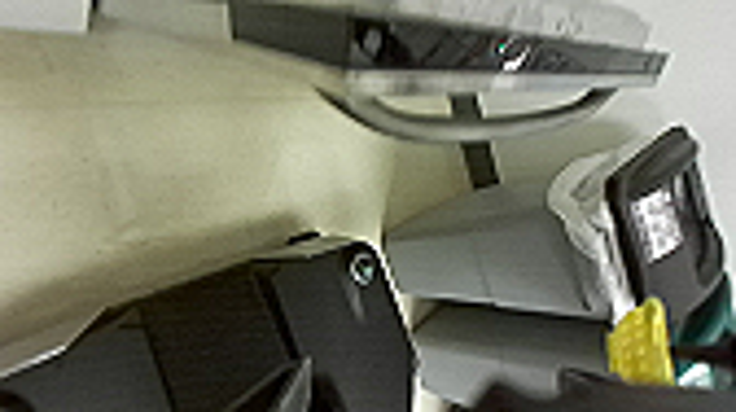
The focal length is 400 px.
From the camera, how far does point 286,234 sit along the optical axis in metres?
0.98

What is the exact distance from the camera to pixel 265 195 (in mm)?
956

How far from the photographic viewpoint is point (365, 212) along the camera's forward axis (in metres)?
1.14

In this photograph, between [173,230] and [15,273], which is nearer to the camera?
[15,273]

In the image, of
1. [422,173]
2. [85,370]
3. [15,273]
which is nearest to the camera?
[85,370]

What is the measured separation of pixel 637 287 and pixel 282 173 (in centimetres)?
77.4

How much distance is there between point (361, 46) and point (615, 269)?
66.7 centimetres

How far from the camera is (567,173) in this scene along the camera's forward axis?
31.56 inches

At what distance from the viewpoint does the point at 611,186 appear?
0.68m

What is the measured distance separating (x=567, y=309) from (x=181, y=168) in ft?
2.73

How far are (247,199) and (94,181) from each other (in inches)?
11.70

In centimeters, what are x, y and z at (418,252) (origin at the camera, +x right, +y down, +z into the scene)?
(13.3, 12.1, 104.8)

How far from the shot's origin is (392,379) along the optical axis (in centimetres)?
72.4

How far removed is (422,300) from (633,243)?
2.136 feet

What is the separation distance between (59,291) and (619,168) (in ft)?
3.34

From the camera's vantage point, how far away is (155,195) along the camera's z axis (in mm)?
812

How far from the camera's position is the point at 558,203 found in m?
0.71

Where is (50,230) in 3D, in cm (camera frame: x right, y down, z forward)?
(-56.3, 4.2, 70.3)

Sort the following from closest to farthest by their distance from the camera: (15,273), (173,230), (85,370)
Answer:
(85,370) < (15,273) < (173,230)

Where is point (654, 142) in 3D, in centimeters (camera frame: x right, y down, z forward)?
(58.2, -12.9, 80.5)

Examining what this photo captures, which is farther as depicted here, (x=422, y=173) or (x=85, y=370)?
(x=422, y=173)

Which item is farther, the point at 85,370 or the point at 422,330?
the point at 422,330

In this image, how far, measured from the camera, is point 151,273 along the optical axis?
30.90 inches
